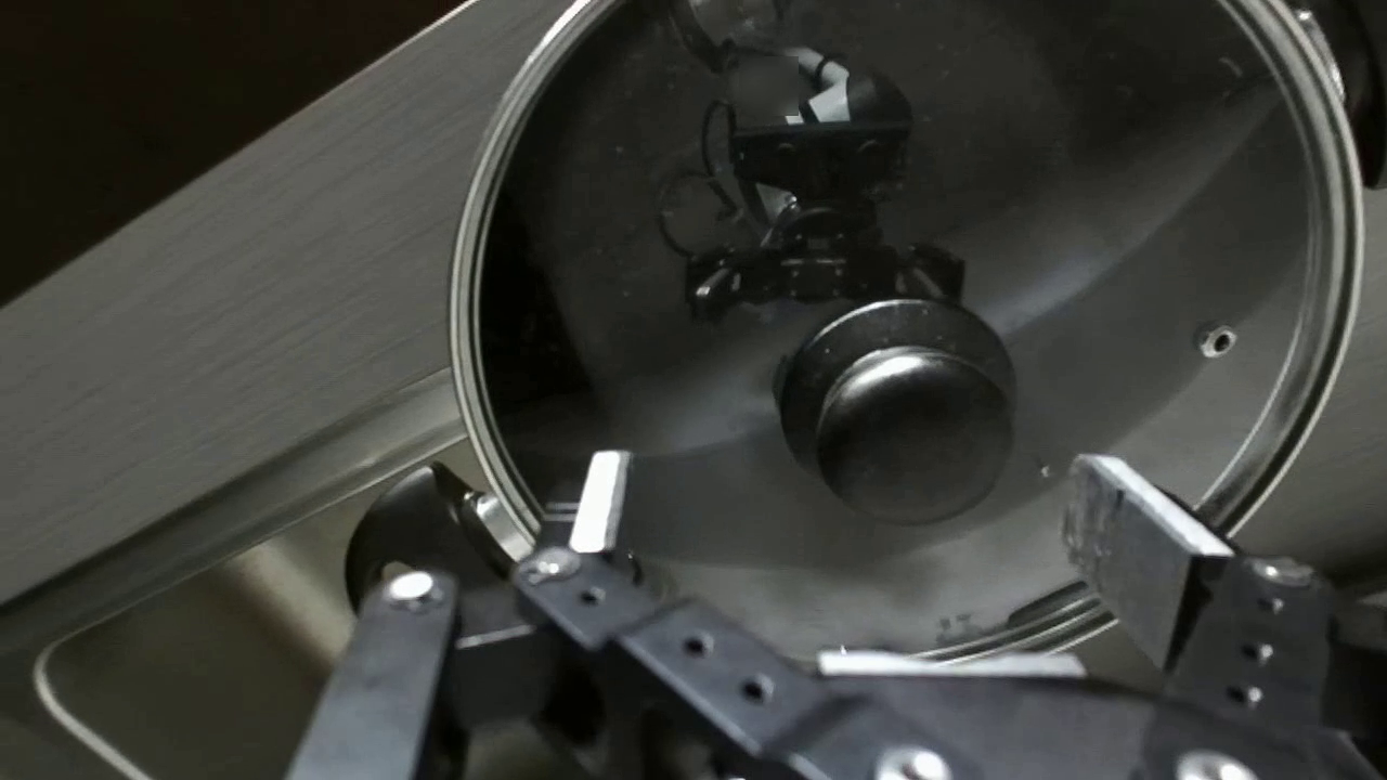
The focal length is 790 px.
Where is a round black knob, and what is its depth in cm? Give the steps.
Position in the image: (897, 377)
Edge pixels: (781, 406), (1012, 415)
Apparent size = √((1012 − 781)² + (415 − 406)²) = 231 px
Actual size ≈ 5.4 cm
Depth = focal length × actual size ÷ apparent size = 790 × 5.4 ÷ 231 = 18.5 cm
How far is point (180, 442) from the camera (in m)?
0.374
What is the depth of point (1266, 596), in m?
0.109
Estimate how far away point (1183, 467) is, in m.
0.248
